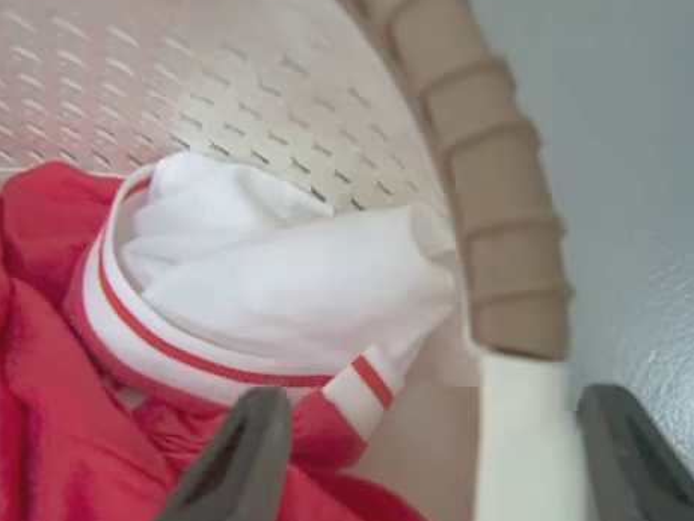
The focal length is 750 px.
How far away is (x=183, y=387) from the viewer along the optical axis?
0.177m

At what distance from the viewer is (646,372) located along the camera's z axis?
25.8 centimetres

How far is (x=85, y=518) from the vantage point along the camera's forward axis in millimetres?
165

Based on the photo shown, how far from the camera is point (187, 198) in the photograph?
0.626 ft

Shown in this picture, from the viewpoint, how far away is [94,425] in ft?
0.569

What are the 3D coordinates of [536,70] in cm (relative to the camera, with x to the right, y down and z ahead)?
(7.6, -7.5, 29.8)

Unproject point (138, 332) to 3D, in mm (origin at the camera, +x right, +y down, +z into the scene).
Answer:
(-49, 17, 180)

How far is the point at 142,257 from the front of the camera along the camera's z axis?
0.189m

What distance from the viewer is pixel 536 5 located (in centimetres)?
30.6

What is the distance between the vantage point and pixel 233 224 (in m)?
0.186

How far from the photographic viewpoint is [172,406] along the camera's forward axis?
0.585 feet

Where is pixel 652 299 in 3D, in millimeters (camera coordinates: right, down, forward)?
(112, 14, 263)
